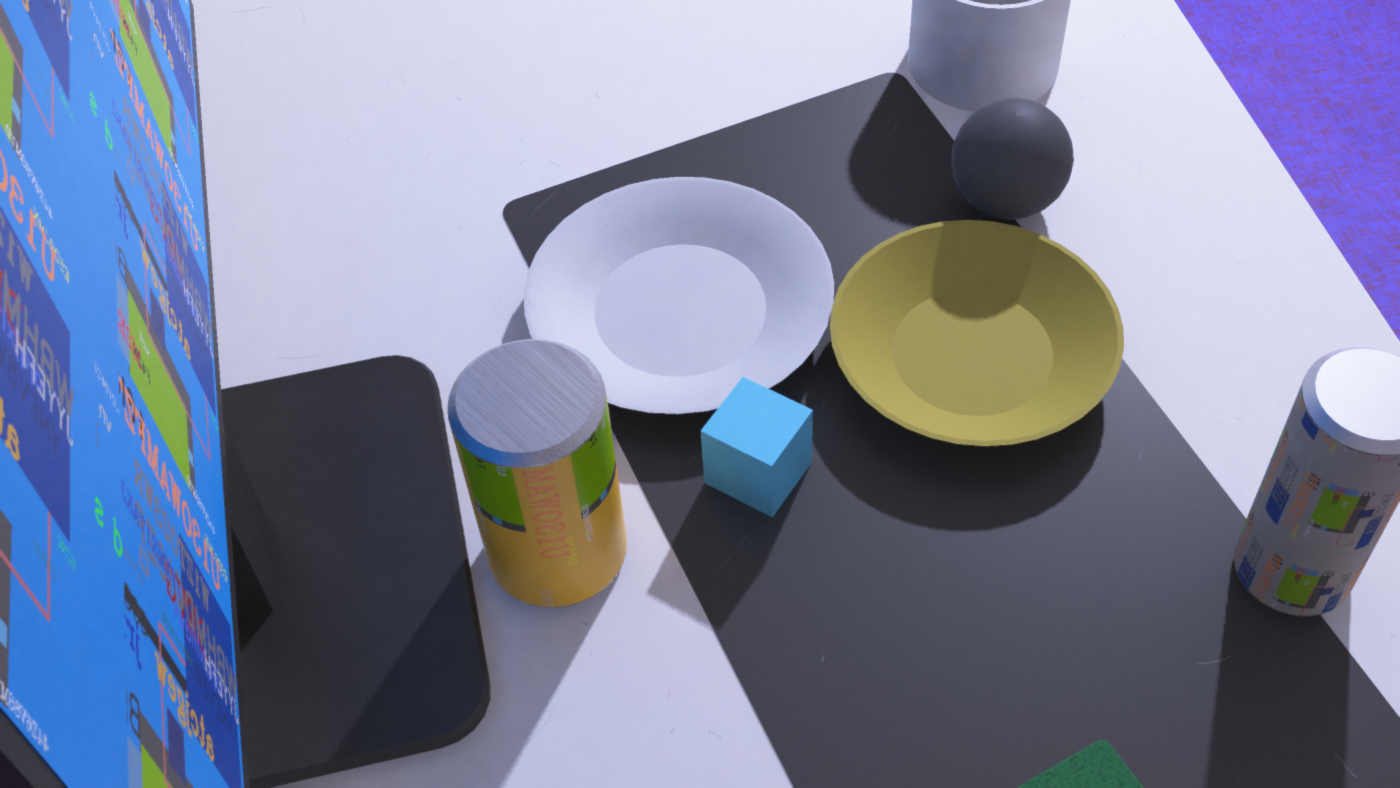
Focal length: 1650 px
> Give me the range from the camera to the can at pixel (540,470). Tell me briefly.
About 66.9 cm from the camera.
> Give me the range from the camera to the plate at pixel (682,291). Tell me briefly.
About 86.7 cm from the camera.
> Give me the range from the camera to the ball at pixel (1012,158). Tell me briefly.
About 84.5 cm from the camera.
> Give me the range from the camera to the spot at (687,350). Tell me briefly.
About 84.3 cm from the camera.
> Give me the range from the camera to the block at pixel (757,446). Tell me briefly.
About 75.8 cm from the camera.
